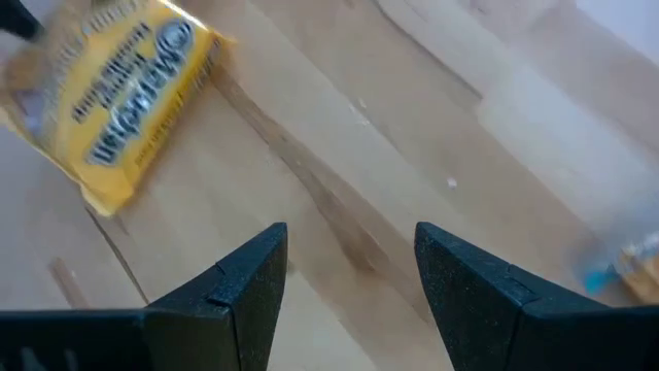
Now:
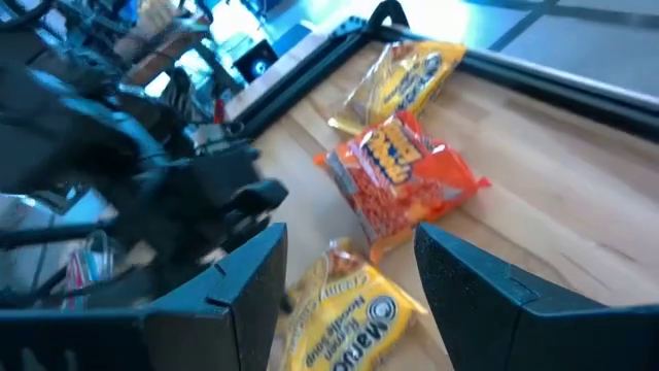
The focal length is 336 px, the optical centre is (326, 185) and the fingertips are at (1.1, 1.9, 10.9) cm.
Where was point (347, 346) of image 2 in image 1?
[133, 87]
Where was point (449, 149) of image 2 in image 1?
out of view
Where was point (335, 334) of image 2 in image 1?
[114, 75]
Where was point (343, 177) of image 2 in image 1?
out of view
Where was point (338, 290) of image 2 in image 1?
[108, 18]
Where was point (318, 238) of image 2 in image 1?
out of view
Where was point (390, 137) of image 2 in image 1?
out of view
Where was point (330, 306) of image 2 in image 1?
[100, 41]
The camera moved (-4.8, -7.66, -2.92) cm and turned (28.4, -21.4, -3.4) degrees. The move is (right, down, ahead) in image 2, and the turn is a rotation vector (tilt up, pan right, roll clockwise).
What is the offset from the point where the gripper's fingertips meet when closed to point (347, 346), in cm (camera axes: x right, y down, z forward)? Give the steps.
Same point in image 1: (133, 87)
Lens distortion: small
With the camera's turn undone = (133, 87) rotated by (-28.4, 21.4, 3.4) degrees = (280, 254)
Shift in y = 254 - 346 = -92 px
Pixels from centre = 254 - 185 = 69 px
Depth = (focal length × move down - pixels from centre × move ahead) / shift = (336 × (-7.66) - 69 × (-2.92)) / (-92) = (-2573.76 - (-201.48)) / (-92) = -2372.28 / (-92) = 25.8 cm
Right of the camera = (x - centre x) × depth / focal length = (347 - 326) × 25.8 / 336 = 1.6 cm
Down from the camera = (y - centre y) × depth / focal length = (346 - 185) × 25.8 / 336 = 12.4 cm
Offset = (right, down, depth) - fingertips = (1.6, 12.4, 25.8) - (1.1, 1.9, 10.9) = (0.5, 10.5, 14.9) cm
Between the fingers? no
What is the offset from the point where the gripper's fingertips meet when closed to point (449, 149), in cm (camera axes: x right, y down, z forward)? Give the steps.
Same point in image 1: out of view, so can't triangulate
Depth ≈ 30.9 cm
Right of the camera = (x - centre x) × depth / focal length = (449 - 326) × 30.9 / 336 = 11.3 cm
Down from the camera = (y - centre y) × depth / focal length = (149 - 185) × 30.9 / 336 = -3.3 cm
Offset = (right, down, depth) - fingertips = (11.3, -3.3, 30.9) - (1.1, 1.9, 10.9) = (10.2, -5.2, 20.0) cm
Between the fingers? no
